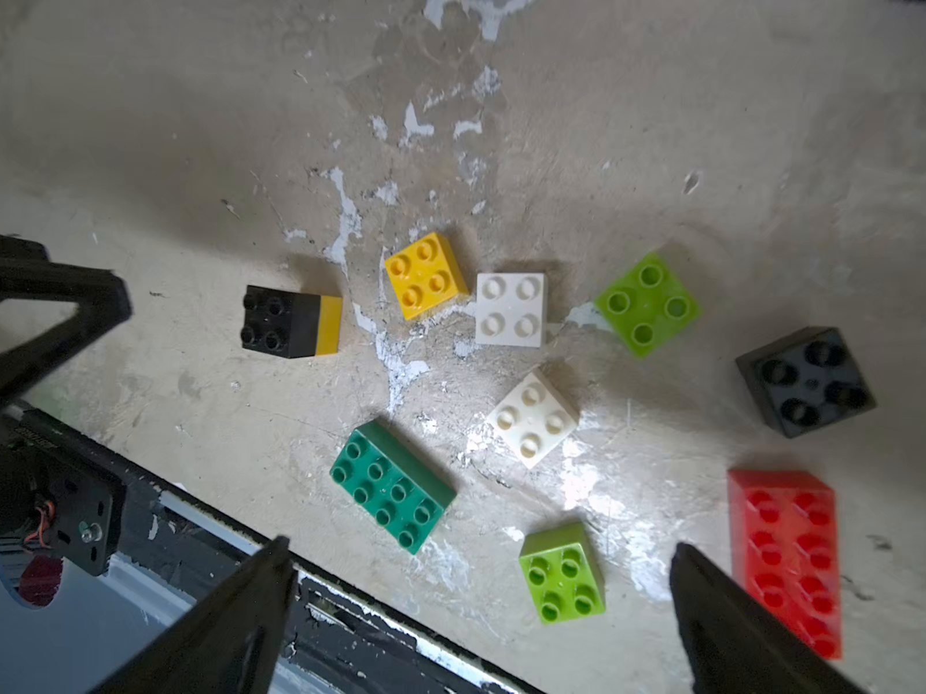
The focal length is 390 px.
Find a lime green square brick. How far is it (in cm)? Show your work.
Location: (647, 307)
Endpoints: (623, 277), (672, 336)
Size in pixels = √((672 − 623)² + (336 − 277)²) = 77 px
Actual size ≈ 3.1 cm
Depth = focal length × actual size / size in pixels = 390 × 3.1 / 77 = 15.7 cm
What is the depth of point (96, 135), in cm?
28.8
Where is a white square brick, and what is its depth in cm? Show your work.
Location: (509, 292)
Endpoints: (475, 309), (545, 310)
Size in pixels = √((545 − 475)² + (310 − 309)²) = 70 px
Actual size ≈ 3.3 cm
Depth = focal length × actual size / size in pixels = 390 × 3.3 / 70 = 18.4 cm
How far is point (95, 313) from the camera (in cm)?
14.0
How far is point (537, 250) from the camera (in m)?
0.199
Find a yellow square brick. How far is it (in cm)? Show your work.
Location: (424, 273)
Endpoints: (394, 288), (456, 260)
Size in pixels = √((456 − 394)² + (288 − 260)²) = 68 px
Actual size ≈ 3.5 cm
Depth = focal length × actual size / size in pixels = 390 × 3.5 / 68 = 20.1 cm
